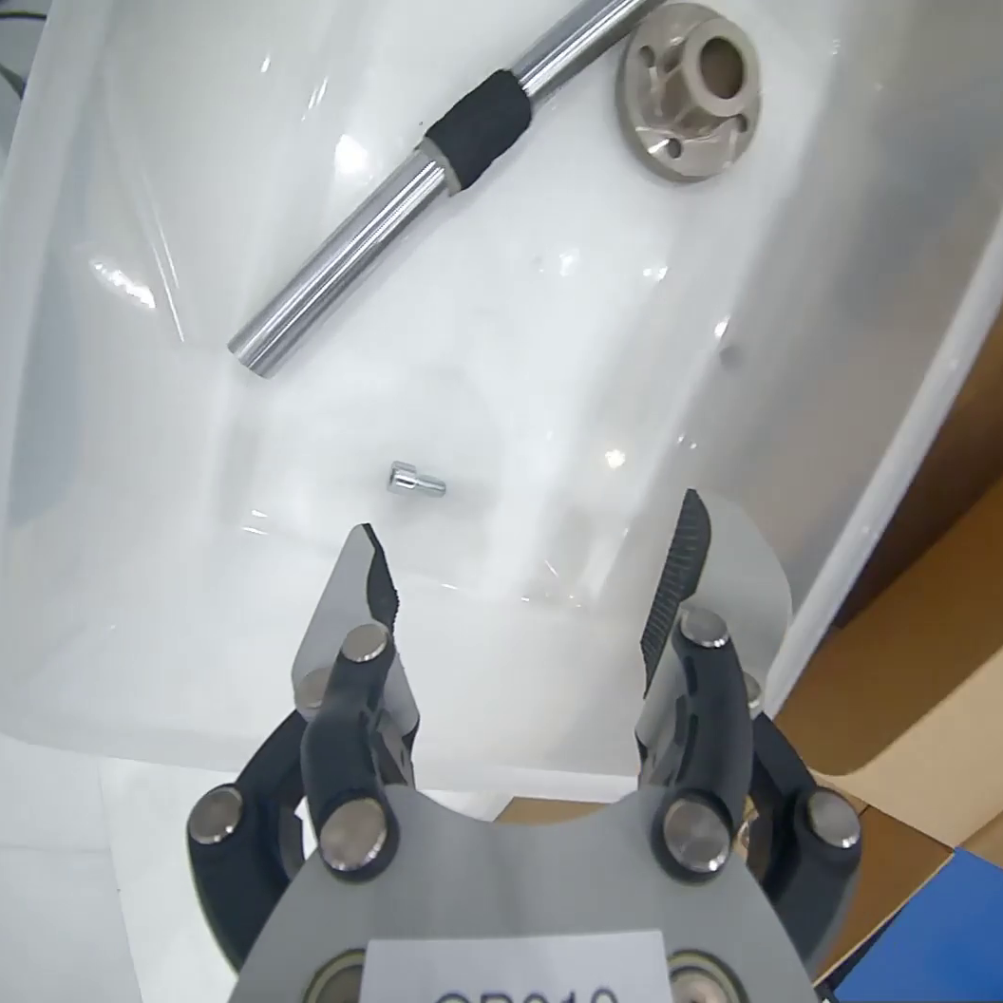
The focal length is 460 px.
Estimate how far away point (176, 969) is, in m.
0.237
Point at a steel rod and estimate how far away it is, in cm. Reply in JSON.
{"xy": [333, 275], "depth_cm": 15.5}
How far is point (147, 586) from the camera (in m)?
0.167
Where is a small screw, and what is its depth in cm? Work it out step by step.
Pixel: (413, 479)
Endpoints: (390, 475), (446, 486)
Apparent size = √((446 - 390)² + (486 - 475)²) = 57 px
Real size ≈ 2.2 cm
Distance from the camera = focal length × real size / apparent size = 460 × 2.2 / 57 = 17.8 cm
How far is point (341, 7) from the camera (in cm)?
13.6
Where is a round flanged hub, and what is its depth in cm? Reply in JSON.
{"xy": [691, 85], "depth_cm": 14.7}
